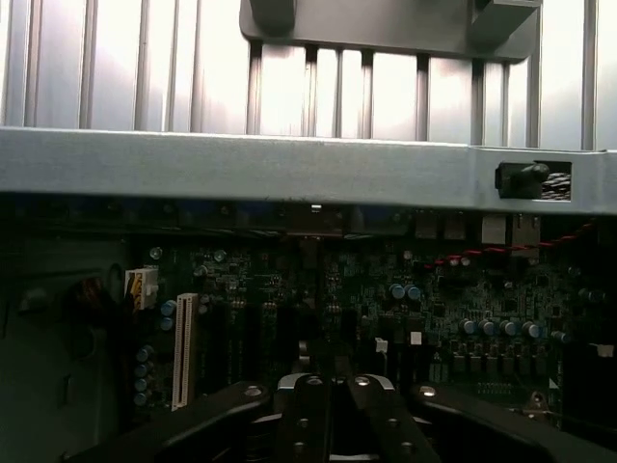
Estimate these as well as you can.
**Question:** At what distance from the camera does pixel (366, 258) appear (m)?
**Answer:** 0.245 metres

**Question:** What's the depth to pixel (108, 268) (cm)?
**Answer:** 22.0 centimetres

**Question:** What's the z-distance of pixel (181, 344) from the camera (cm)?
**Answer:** 23.1 centimetres

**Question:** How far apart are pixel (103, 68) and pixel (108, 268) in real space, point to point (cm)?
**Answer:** 14.8 centimetres

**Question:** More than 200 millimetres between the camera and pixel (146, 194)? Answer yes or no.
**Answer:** no

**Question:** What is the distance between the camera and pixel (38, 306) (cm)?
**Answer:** 16.3 centimetres

